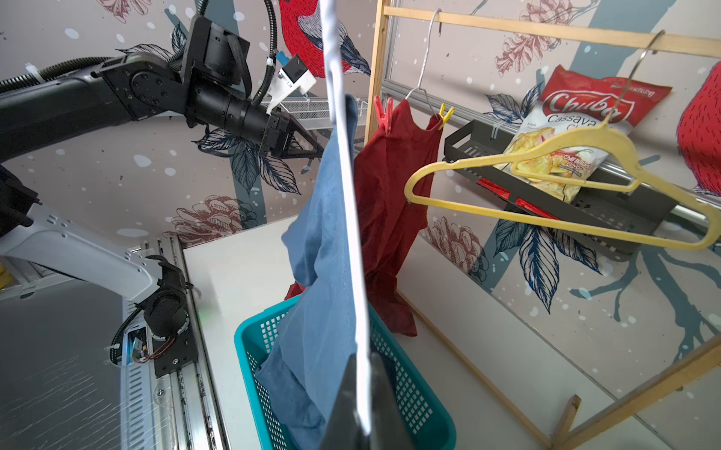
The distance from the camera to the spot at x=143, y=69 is 30.3 centimeters.
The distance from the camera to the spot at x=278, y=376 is 43.0 centimeters.
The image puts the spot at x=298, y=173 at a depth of 92.6 centimeters.
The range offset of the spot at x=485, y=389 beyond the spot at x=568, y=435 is 11.0 centimeters.
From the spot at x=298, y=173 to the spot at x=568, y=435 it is 92.3 centimeters.
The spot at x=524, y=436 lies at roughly 49.3 centimeters from the camera.
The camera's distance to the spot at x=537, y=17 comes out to 54.9 centimeters.
